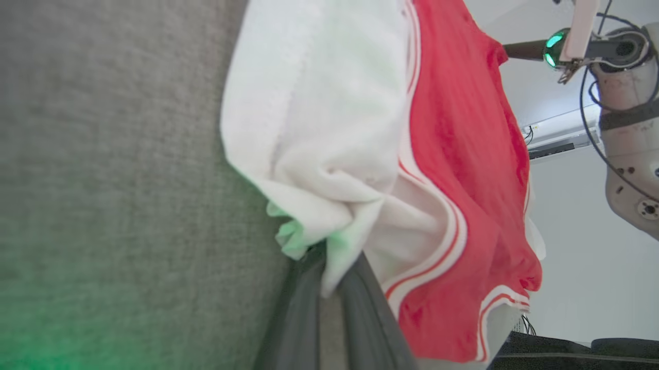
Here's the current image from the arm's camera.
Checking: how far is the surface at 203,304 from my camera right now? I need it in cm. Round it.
7 centimeters.

